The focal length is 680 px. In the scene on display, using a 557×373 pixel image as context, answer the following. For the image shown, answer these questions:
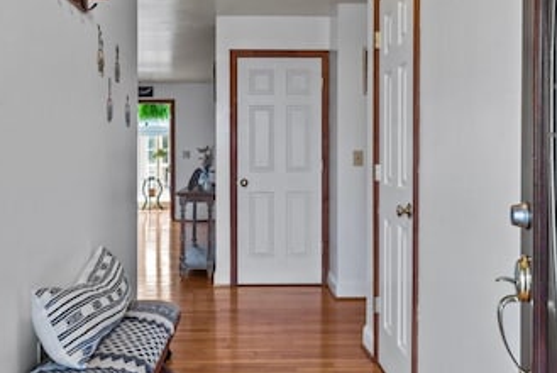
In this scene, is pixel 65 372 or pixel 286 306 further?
pixel 286 306

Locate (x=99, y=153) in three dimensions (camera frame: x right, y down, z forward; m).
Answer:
(-0.90, -0.16, 3.36)

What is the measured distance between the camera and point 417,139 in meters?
2.94

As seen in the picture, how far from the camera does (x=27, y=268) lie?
2250 mm

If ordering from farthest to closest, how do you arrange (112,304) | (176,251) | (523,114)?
1. (176,251)
2. (112,304)
3. (523,114)

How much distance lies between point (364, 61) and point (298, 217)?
1543 mm

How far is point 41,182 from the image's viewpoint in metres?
2.40

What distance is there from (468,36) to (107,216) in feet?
6.80

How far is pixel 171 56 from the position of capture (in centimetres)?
839

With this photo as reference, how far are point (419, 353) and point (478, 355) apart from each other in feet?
2.56

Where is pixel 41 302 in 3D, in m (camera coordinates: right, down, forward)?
(-0.78, 0.38, 2.20)

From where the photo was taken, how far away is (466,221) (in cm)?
228

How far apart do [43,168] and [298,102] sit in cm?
387

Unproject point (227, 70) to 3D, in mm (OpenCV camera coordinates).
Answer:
(-450, -1020, 5973)

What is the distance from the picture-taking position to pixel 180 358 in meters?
3.91

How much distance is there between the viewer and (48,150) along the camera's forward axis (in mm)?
2488

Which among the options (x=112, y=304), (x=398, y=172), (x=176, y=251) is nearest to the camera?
(x=112, y=304)

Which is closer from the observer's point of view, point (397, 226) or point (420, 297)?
point (420, 297)

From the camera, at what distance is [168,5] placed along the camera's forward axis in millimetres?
5489

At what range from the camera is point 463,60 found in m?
2.34

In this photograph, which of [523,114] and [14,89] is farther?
[14,89]

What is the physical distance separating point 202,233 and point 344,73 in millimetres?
4735

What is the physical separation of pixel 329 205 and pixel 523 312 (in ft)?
16.4
